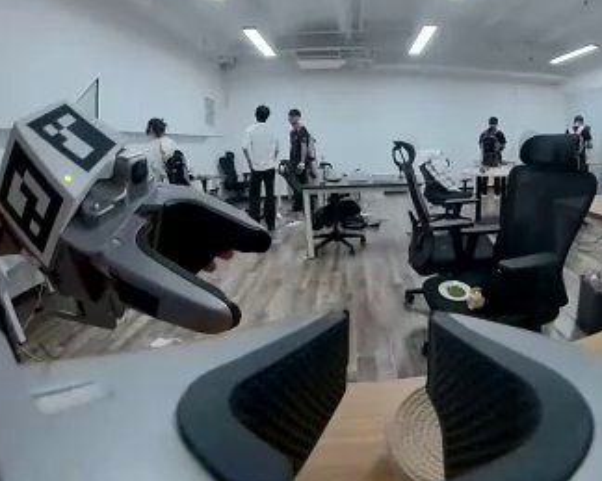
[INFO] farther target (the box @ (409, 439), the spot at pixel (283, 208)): the spot at pixel (283, 208)
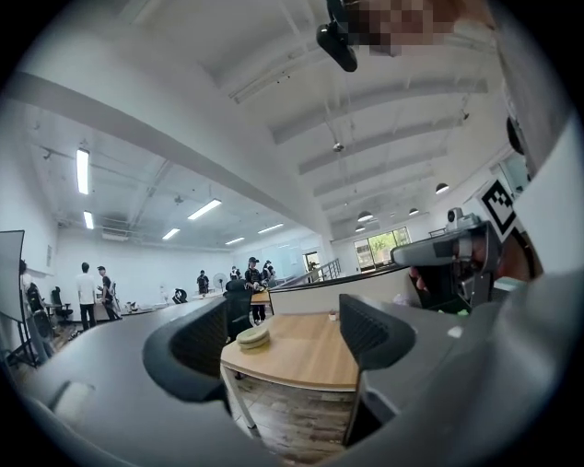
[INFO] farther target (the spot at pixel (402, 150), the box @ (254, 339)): the spot at pixel (402, 150)
